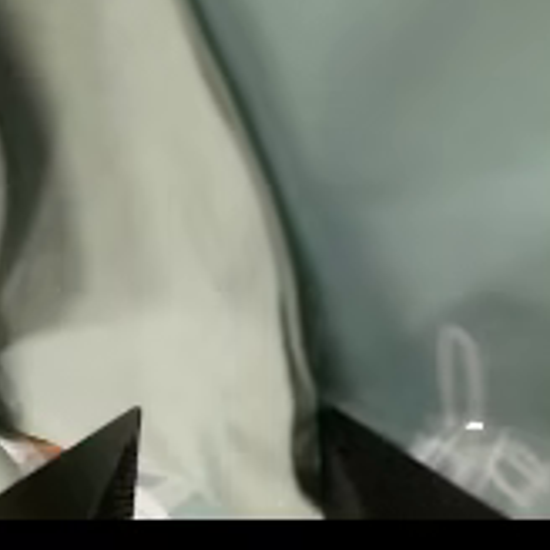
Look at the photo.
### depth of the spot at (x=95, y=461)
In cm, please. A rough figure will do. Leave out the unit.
15

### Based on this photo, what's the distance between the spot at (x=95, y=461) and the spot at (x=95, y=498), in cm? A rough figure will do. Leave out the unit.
1

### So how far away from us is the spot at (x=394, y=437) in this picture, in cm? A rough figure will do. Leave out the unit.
18

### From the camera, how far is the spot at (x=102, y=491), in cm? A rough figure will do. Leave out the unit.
15

